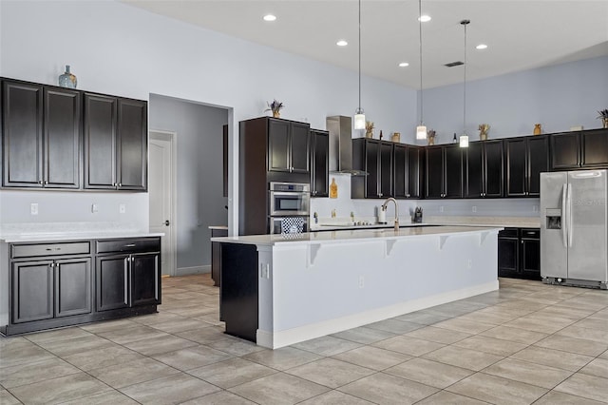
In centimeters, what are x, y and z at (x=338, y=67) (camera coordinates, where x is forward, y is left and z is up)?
(867, -60, 232)

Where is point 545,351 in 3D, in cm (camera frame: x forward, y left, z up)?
(412, -198, -122)

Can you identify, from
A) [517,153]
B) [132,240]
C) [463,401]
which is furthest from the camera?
[517,153]

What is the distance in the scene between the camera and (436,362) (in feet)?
12.5

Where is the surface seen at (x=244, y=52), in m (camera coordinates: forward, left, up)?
(7.22, 0.85, 2.15)

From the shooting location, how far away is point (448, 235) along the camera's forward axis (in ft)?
19.9

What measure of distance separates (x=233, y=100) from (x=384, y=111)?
3.55 metres

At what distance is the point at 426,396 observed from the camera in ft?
10.3

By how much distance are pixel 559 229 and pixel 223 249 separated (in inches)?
217

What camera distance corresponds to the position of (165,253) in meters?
8.69

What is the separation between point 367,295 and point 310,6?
338 cm

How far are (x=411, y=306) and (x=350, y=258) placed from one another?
1.23 m

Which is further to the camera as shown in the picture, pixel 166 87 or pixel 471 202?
pixel 471 202

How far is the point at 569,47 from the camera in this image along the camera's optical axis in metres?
7.44

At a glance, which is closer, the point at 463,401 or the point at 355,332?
the point at 463,401

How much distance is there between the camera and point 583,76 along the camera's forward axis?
26.8 feet

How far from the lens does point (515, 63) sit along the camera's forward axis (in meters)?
8.33

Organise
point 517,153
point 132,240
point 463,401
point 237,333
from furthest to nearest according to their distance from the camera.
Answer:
1. point 517,153
2. point 132,240
3. point 237,333
4. point 463,401

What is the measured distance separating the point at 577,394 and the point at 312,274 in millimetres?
2220

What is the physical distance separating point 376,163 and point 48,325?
5829 mm

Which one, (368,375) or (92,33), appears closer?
(368,375)

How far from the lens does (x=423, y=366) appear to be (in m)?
3.73

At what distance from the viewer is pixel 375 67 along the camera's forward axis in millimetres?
8586
